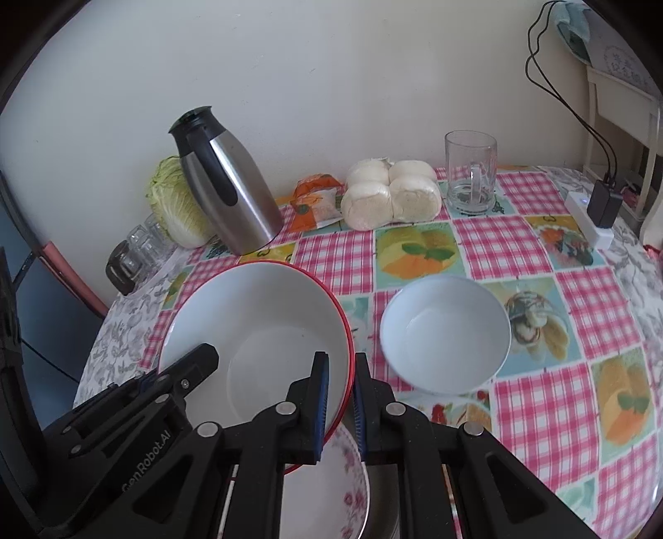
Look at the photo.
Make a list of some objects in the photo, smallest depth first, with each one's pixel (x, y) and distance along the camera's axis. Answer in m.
- white bowl: [440, 334]; 0.224 m
- clear glass mug: [471, 156]; 0.272 m
- green cabbage: [169, 195]; 0.390 m
- orange plastic packet: [315, 202]; 0.403 m
- small drinking glass: [149, 249]; 0.488 m
- clear glass mug: [124, 268]; 0.501 m
- small drinking glass: [151, 223]; 0.526 m
- small drinking glass: [136, 235]; 0.560 m

